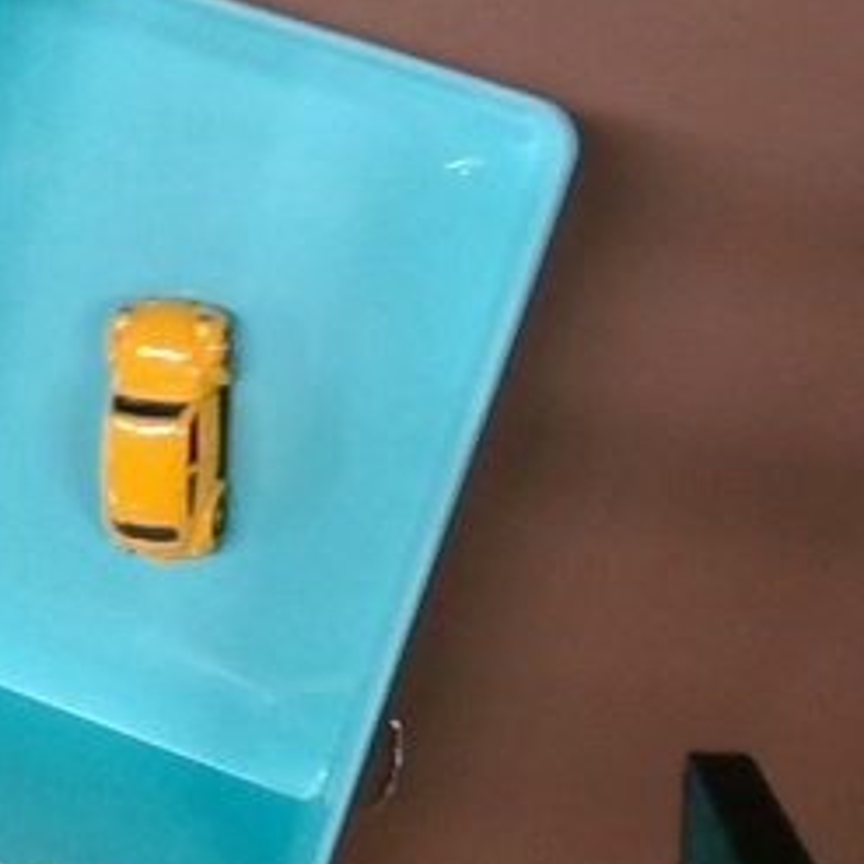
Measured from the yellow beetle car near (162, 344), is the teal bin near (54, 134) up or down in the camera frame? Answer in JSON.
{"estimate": "up"}
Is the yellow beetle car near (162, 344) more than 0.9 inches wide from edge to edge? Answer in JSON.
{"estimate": true}
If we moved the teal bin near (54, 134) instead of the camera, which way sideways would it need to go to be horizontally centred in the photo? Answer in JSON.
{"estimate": "right"}
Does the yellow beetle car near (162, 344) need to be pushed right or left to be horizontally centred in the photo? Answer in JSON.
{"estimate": "right"}
